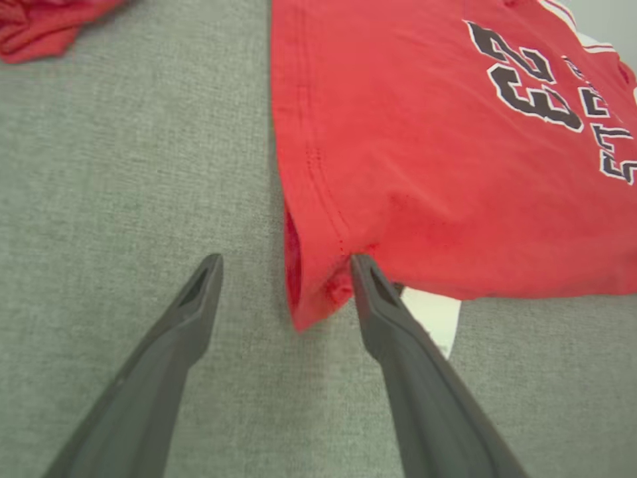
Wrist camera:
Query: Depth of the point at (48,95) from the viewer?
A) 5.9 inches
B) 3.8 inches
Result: B
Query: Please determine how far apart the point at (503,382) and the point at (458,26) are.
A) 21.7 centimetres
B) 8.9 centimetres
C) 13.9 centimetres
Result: A
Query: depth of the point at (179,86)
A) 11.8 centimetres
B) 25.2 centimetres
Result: A
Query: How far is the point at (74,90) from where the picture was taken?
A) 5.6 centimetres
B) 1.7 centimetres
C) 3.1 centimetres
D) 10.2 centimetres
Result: D
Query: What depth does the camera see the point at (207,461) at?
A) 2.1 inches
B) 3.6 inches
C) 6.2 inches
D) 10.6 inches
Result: B
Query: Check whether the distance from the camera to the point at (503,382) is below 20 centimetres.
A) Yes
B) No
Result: A
